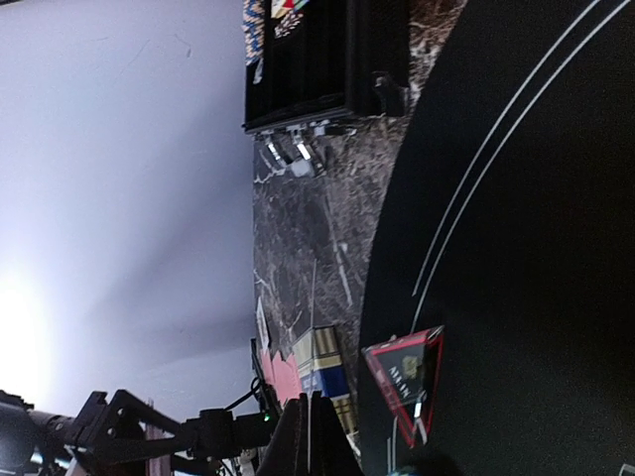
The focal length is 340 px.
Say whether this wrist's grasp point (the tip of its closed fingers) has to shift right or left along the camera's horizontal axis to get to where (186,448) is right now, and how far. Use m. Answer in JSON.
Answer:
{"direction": "left", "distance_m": 0.089}

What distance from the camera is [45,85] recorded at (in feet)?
1.367

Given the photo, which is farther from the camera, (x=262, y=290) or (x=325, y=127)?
(x=262, y=290)

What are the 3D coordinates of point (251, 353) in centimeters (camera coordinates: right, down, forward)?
(-12.8, 25.7, 72.5)

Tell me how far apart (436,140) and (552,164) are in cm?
5.9

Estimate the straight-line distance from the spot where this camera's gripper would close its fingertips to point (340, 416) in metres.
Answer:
0.165

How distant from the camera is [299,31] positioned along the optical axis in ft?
0.815

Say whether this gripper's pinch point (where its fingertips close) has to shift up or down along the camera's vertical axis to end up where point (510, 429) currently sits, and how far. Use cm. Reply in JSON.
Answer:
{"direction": "down", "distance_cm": 2.1}

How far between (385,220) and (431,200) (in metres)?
0.040

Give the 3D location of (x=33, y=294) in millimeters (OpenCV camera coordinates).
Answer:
(-543, 109, 512)

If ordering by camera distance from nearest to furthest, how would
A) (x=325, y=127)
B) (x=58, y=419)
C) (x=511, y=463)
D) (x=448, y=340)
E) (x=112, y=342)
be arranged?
(x=511, y=463), (x=448, y=340), (x=325, y=127), (x=58, y=419), (x=112, y=342)

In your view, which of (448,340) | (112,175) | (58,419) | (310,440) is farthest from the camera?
(112,175)

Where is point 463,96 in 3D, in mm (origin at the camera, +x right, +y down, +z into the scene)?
(61, -56, 117)

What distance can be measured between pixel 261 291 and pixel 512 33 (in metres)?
0.514

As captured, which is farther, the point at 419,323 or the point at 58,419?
the point at 58,419

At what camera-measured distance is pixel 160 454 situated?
19.4cm

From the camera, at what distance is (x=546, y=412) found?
0.280ft

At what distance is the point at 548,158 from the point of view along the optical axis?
86 mm

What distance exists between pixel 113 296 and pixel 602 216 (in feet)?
2.266

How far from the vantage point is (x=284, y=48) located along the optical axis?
290mm

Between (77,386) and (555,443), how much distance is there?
855mm

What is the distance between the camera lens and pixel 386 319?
187 millimetres

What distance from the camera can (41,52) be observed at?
39.4 cm

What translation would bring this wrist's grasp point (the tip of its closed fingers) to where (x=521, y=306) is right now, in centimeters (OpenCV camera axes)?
(7.3, -2.8, 0.6)

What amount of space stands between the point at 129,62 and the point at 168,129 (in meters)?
0.138

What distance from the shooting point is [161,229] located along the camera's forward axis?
1.858 ft

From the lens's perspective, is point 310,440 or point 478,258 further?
point 478,258
